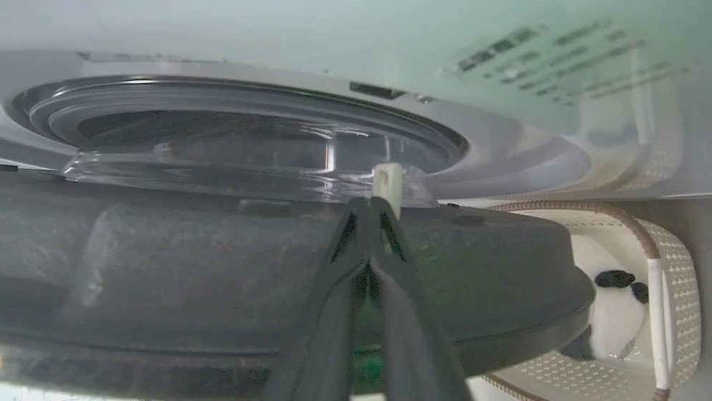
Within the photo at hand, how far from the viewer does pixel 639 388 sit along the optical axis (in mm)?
382

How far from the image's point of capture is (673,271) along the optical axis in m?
0.325

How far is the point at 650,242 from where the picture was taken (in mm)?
318

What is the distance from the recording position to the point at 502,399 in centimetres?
64.6

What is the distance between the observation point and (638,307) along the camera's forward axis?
1.291 ft

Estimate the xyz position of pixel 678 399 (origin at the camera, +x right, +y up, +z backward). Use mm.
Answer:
(390, -242, -409)

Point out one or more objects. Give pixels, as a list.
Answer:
- door [119, 277]
- small white latch [389, 180]

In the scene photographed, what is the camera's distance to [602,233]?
1.389 ft

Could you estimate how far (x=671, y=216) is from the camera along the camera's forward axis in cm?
42.3

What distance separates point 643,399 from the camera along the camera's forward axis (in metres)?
0.361

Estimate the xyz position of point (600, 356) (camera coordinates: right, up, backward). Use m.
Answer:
(0.290, -0.185, -0.414)
